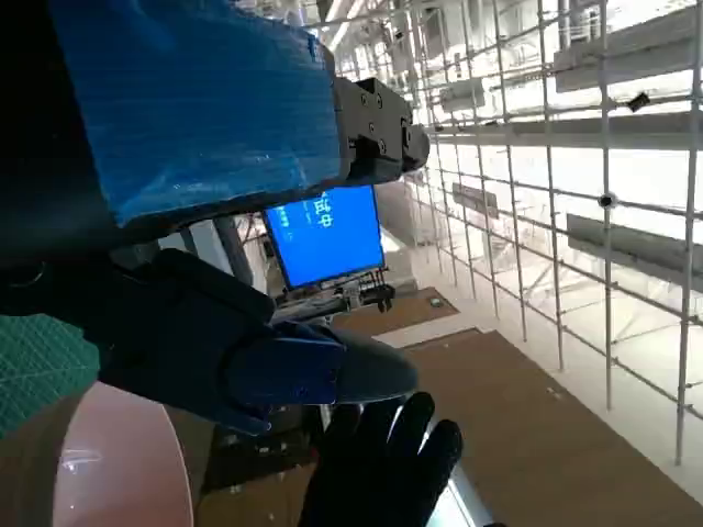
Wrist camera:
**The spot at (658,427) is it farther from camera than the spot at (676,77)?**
Yes

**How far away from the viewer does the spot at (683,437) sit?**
251 centimeters

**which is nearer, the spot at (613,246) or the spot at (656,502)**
The spot at (656,502)

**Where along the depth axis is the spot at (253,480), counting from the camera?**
248 centimeters

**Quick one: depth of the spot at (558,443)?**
250 centimeters

